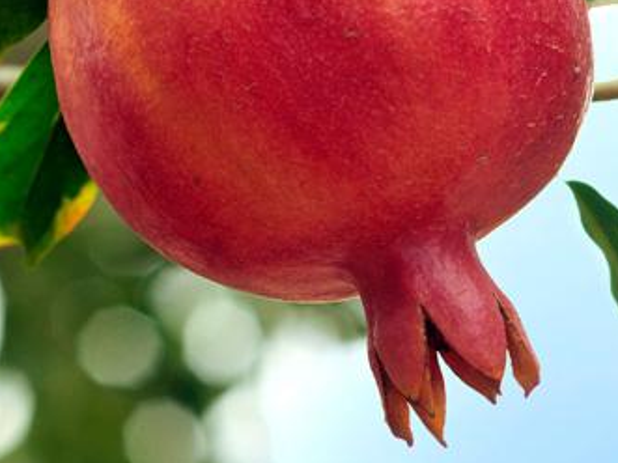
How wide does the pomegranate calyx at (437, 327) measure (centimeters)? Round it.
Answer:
About 3 cm
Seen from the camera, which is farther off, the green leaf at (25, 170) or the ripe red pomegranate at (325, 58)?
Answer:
The green leaf
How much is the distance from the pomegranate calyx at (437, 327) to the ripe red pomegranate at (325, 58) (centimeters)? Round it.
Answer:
About 5 cm
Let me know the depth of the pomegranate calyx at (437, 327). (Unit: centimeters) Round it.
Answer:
About 37 cm
